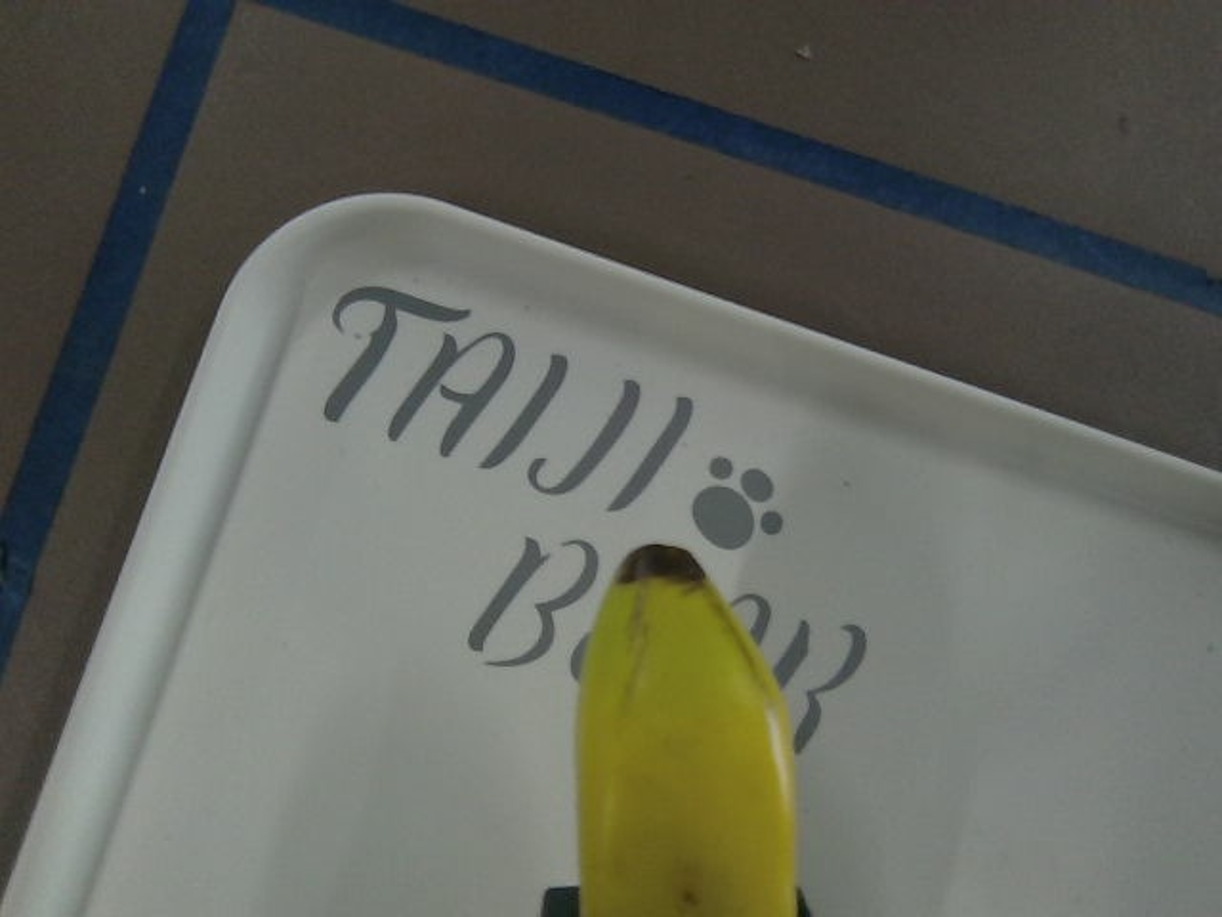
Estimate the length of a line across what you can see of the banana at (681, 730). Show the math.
Real size: about 3.0 cm
Edge pixels: (577, 730), (789, 730)
Apparent size = 789 - 577 = 212 px
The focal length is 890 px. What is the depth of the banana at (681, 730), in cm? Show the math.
Depth = focal length * real size / apparent size = 890 * 3.0 / 212 = 12.6 cm
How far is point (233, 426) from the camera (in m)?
0.180
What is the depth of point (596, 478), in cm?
18.8
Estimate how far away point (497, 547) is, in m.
0.185
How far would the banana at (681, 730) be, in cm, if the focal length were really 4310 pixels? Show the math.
Depth = focal length * real size / apparent size = 4310 * 3.0 / 212 = 61.0 cm
